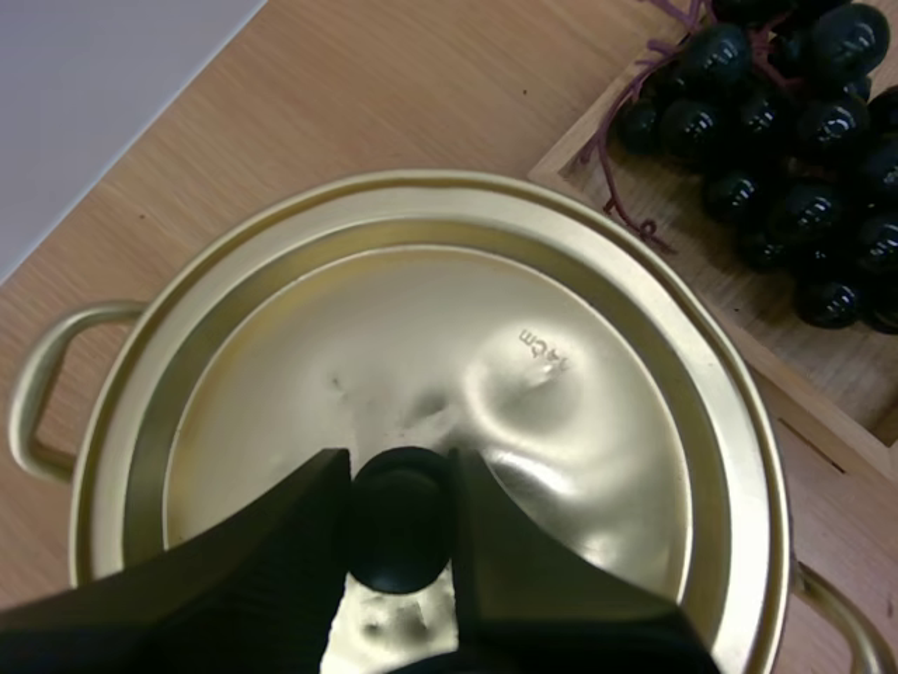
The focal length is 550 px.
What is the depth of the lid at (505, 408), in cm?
13.7
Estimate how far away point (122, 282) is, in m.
0.233
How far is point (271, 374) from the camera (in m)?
0.146
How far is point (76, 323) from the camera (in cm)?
13.9
